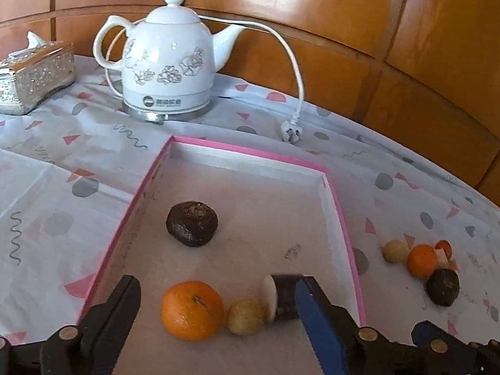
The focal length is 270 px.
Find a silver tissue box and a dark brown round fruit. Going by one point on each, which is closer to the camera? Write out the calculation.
Silver tissue box: pixel (31, 76), depth ≈ 34.8 cm
Dark brown round fruit: pixel (192, 223), depth ≈ 21.3 cm
Compare the depths: 21.3 < 34.8
Answer: dark brown round fruit
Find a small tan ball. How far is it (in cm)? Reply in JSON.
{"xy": [246, 317], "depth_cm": 16.1}
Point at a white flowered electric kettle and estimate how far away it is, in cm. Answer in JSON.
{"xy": [167, 65], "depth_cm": 32.3}
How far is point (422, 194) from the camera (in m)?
0.334
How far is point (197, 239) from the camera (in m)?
0.212
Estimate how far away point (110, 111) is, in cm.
37.7
